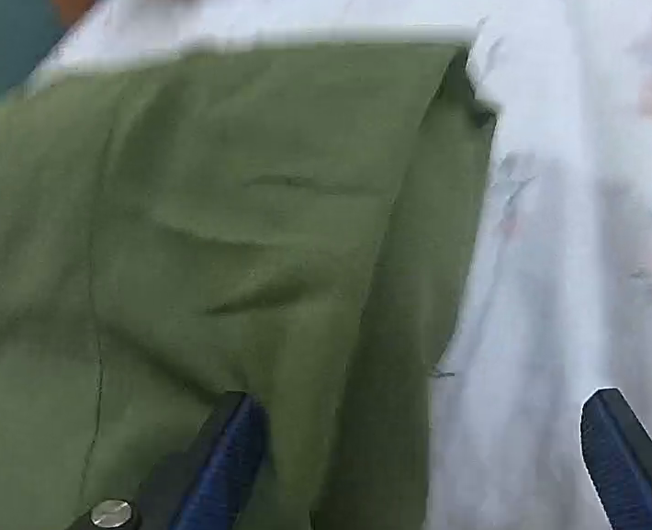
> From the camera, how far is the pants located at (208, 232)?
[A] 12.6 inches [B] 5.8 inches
[B] 5.8 inches
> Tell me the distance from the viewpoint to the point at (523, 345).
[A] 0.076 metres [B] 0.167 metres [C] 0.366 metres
[B] 0.167 metres
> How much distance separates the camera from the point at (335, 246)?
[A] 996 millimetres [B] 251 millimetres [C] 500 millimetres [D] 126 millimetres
[D] 126 millimetres
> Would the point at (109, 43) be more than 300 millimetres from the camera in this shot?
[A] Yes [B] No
[A] Yes
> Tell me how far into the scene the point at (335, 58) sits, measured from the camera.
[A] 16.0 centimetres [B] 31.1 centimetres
[A] 16.0 centimetres
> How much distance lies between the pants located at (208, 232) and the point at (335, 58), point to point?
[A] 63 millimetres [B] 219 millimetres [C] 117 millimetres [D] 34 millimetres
[A] 63 millimetres
